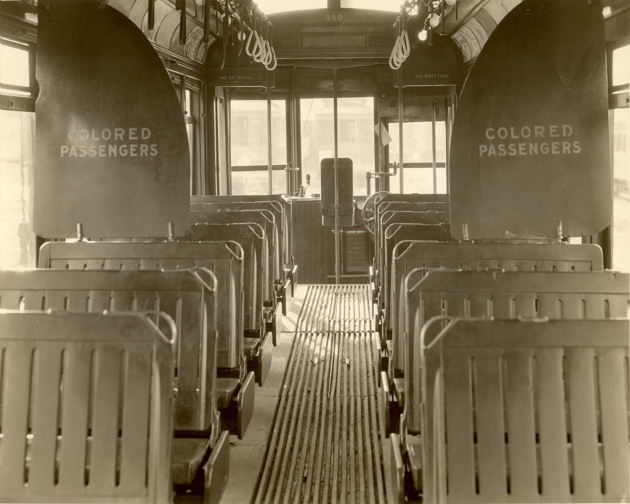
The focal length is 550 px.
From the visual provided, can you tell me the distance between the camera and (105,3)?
2533mm

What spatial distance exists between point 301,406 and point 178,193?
1.59 metres

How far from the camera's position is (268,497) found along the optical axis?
2.39m

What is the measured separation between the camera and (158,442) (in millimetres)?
1586

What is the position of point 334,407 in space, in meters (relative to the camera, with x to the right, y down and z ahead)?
(0.12, 0.96, 3.38)

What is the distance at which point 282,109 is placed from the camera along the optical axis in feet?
27.5

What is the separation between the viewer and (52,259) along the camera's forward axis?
2.84 metres

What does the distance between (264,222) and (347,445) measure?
1736 mm

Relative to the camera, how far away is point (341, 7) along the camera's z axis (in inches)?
287

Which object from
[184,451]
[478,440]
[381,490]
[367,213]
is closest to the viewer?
[478,440]

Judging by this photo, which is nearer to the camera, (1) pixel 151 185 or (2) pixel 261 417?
(1) pixel 151 185

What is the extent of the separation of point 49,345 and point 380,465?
1680 millimetres

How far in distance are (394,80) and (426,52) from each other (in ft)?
1.99

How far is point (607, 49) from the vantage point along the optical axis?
3.56 meters

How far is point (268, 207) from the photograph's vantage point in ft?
15.3

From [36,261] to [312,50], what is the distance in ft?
17.2

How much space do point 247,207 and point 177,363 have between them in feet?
9.25

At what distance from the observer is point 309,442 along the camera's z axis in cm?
291

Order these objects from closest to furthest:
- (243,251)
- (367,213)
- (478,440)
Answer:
(478,440) < (243,251) < (367,213)

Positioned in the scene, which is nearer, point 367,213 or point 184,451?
point 184,451

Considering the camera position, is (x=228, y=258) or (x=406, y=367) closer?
(x=406, y=367)

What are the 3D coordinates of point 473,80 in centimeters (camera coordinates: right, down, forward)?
(74, -81, 258)

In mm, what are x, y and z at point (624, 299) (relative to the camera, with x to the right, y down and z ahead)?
(1215, 185, 2162)
